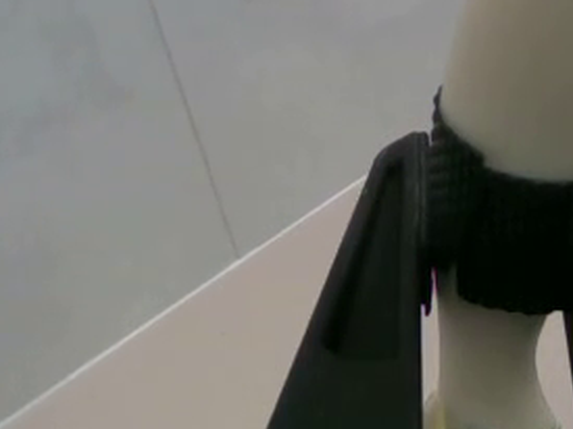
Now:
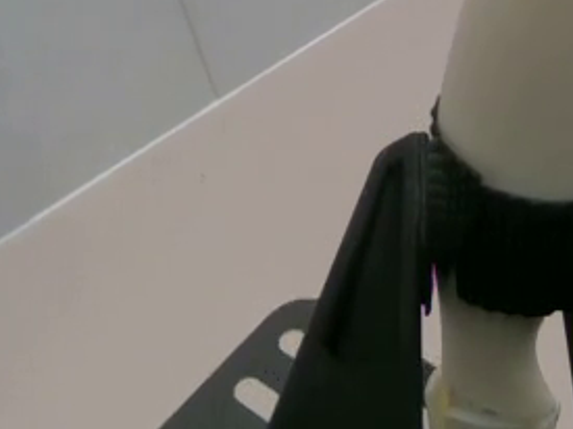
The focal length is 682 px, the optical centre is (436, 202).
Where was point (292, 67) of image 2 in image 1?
[306, 226]
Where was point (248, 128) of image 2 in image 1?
[266, 285]
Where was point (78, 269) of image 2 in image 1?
[107, 425]
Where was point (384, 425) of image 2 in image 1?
on the gripper
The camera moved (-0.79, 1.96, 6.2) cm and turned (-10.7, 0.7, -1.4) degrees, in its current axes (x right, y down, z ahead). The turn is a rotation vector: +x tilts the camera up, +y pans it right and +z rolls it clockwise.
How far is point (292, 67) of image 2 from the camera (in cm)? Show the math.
In image 1: (306, 226)
Lens distortion: small
With the camera's turn undone = (306, 226) rotated by (10.7, -0.7, 1.4) degrees = (297, 94)
Disparity in y = 94 - 67 = 27 px
Pixels from centre = 94 - 202 = -108 px
Depth = (focal length * move down - pixels from centre * move ahead) / disparity = (682 * 1.96 - (-108) * 6.2) / 27 = (1336.72 - (-669.6)) / 27 = 2006.32 / 27 = 74.3 cm
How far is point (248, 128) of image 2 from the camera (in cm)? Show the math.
In image 1: (266, 285)
Lens distortion: small
With the camera's turn undone = (266, 285) rotated by (10.7, -0.7, 1.4) degrees = (257, 153)
Disparity in y = 153 - 128 = 25 px
Pixels from centre = 153 - 202 = -49 px
Depth = (focal length * move down - pixels from centre * move ahead) / disparity = (682 * 1.96 - (-49) * 6.2) / 25 = (1336.72 - (-303.8)) / 25 = 1640.52 / 25 = 65.6 cm
